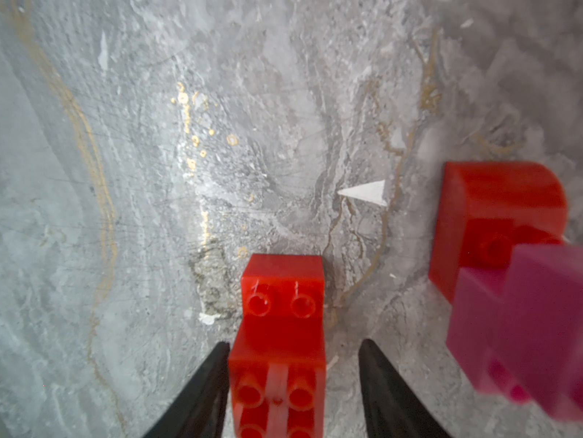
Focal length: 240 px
Q: in the gripper's frame, how should the end effector translate to align with the red lego brick at (501, 208), in mm? Tell me briefly. -> Just 66 mm right and 54 mm up.
Approach-axis distance from fingertips to the red lego brick at (501, 208), please. In mm, please. Tell me briefly. -> About 10 mm, forward only.
